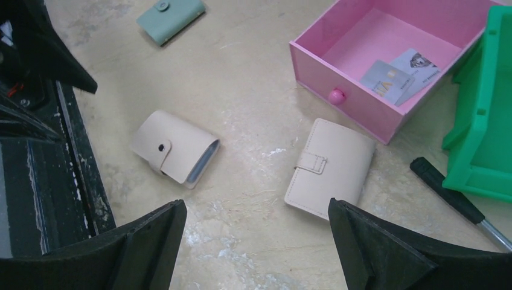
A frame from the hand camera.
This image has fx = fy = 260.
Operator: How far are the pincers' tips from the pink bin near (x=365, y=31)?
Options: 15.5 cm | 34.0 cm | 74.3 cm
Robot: 34.0 cm
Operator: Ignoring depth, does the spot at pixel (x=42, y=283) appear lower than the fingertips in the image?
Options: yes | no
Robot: yes
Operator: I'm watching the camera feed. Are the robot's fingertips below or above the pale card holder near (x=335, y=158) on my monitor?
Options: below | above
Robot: below
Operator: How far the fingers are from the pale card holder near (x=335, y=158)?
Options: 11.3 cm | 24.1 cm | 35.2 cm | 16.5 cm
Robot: 16.5 cm
